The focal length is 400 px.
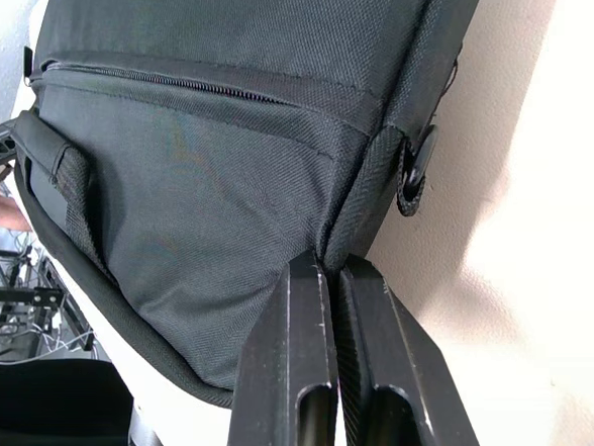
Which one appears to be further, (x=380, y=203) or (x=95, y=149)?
(x=95, y=149)

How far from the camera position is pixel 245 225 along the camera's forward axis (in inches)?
4.29

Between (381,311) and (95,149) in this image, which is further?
(95,149)

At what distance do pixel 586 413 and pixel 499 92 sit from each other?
84 millimetres

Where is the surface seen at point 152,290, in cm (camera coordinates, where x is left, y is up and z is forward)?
(5.5, -2.6, 14.9)

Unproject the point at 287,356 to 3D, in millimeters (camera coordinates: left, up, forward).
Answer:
(2, -21, 61)

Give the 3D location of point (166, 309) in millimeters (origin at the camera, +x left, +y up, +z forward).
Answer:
(48, -31, 143)

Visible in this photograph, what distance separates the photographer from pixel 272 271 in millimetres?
103

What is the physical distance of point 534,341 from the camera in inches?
3.92

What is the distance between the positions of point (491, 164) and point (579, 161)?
0.80 inches

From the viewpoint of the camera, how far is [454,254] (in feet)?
0.377

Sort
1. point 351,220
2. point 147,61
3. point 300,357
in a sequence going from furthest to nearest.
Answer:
point 147,61 > point 351,220 > point 300,357

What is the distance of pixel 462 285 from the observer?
0.369 feet

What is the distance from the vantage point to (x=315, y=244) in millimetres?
90

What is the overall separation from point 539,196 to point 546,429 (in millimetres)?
57

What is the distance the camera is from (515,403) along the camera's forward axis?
100 mm

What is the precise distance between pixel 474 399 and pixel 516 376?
0.043 feet

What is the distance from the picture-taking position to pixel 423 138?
91 mm

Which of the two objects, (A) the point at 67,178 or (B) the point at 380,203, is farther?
(A) the point at 67,178

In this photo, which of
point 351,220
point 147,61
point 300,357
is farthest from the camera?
point 147,61

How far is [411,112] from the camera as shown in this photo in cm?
8.5

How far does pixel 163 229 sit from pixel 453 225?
9.4cm

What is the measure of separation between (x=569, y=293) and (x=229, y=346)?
0.091 meters
